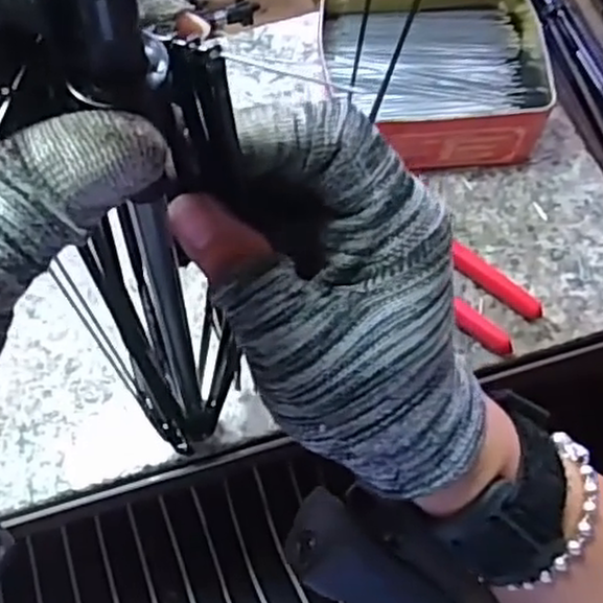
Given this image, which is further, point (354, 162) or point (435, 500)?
point (435, 500)

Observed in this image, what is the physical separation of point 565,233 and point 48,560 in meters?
0.401

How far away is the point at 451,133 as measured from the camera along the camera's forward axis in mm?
427

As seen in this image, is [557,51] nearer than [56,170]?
No

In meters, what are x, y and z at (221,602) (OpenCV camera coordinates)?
(-0.055, 0.200, 0.516)

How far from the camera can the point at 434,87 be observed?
1.444 ft

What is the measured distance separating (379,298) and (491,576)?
0.113 meters

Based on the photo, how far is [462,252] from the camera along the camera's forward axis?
1.383ft

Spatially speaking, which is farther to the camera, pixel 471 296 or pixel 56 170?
pixel 471 296

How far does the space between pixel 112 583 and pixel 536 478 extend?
37.0cm

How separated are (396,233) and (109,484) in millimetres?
232

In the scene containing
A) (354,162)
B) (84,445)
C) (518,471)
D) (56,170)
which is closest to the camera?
(56,170)

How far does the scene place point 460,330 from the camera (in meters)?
0.406

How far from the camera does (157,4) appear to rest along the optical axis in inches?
5.73

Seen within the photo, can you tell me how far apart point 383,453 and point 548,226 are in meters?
0.254

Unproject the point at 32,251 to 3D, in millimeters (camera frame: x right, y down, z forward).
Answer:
(-51, -9, 139)

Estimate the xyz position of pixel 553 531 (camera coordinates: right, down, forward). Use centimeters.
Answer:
(7.9, 7.2, 25.4)

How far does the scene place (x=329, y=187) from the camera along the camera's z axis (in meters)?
0.197

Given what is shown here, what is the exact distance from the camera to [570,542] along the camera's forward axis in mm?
257

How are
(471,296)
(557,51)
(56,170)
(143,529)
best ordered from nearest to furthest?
(56,170) → (471,296) → (557,51) → (143,529)

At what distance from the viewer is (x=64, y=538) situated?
53.8 cm

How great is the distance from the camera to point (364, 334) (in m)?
0.204

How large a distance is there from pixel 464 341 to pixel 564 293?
0.062 m
